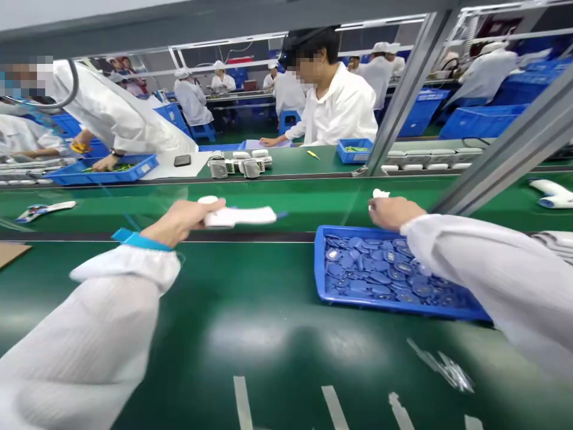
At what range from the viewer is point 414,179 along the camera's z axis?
73.7 cm

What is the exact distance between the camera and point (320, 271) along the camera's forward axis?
0.319 m

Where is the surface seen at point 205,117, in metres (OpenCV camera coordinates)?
(-1.364, -2.195, 2.957)

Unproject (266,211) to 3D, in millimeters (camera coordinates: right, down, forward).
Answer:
(-42, -9, 377)

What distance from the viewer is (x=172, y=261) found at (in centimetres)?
24.3

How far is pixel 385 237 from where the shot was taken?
0.396m

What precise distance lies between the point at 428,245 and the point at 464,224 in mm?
47

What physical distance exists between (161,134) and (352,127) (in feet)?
3.238

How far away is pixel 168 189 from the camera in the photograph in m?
1.051

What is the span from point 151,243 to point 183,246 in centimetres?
20.5

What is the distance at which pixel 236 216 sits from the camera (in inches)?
13.79

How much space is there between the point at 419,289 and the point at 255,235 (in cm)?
43.8

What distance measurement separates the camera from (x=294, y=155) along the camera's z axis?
1570mm

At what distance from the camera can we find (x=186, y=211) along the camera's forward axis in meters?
0.277

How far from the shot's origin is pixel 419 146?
1.323m

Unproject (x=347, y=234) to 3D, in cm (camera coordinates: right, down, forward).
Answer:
(12.3, 5.3, 40.2)
